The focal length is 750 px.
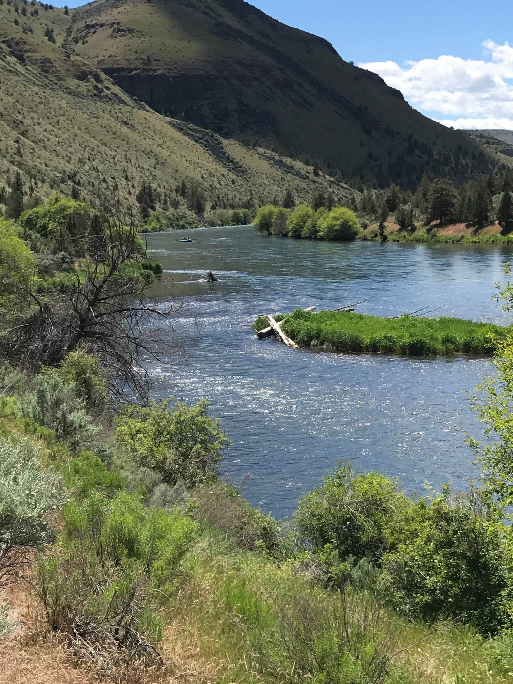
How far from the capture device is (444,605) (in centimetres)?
1236

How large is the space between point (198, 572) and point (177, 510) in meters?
2.34

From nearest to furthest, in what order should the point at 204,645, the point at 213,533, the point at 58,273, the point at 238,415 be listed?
the point at 204,645, the point at 213,533, the point at 238,415, the point at 58,273

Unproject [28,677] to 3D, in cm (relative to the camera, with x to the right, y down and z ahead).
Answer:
(-158, 235, 529)

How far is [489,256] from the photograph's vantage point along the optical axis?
3062 inches

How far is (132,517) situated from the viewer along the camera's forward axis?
24.3 ft

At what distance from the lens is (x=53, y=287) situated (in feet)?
120

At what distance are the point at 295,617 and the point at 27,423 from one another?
8.05 m

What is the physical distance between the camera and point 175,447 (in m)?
18.0

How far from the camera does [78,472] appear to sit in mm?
10245

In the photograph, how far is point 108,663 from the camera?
5793 millimetres

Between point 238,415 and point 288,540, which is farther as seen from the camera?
point 238,415

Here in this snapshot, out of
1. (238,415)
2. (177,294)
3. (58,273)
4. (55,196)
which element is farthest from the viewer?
(55,196)

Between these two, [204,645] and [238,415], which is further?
[238,415]

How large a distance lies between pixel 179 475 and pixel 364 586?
6.17 meters

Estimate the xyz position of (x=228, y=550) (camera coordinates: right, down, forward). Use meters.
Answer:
(-0.42, 3.20, 11.42)

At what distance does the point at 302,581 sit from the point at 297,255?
7221 cm

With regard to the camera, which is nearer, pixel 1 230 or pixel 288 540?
pixel 288 540

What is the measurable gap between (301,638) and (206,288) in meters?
50.7

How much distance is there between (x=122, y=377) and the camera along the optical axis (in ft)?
71.7

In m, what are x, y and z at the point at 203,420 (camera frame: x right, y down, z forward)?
(-1.29, 2.00, 18.95)

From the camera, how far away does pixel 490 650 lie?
983cm

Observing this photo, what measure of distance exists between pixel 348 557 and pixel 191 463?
16.3 feet
